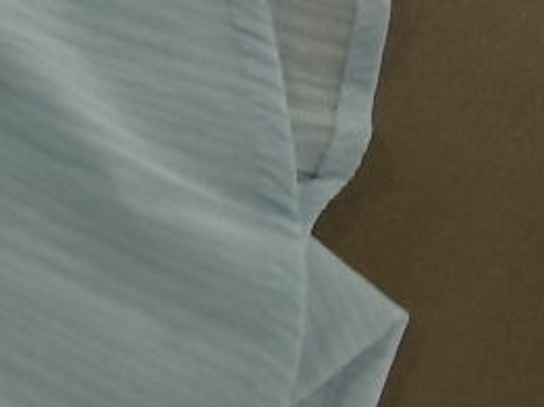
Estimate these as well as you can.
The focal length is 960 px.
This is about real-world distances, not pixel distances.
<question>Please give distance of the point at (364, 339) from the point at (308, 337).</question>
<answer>The distance is about 1.3 cm.</answer>
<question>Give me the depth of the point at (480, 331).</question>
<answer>Somewhere near 23.8 cm.</answer>
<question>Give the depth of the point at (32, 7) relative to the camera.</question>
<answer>That's 23.3 cm.</answer>
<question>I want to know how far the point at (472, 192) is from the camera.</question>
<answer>24.0 cm.</answer>
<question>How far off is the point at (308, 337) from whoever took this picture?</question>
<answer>Estimated at 23.4 cm.</answer>
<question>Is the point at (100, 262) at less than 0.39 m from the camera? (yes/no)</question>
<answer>Yes</answer>
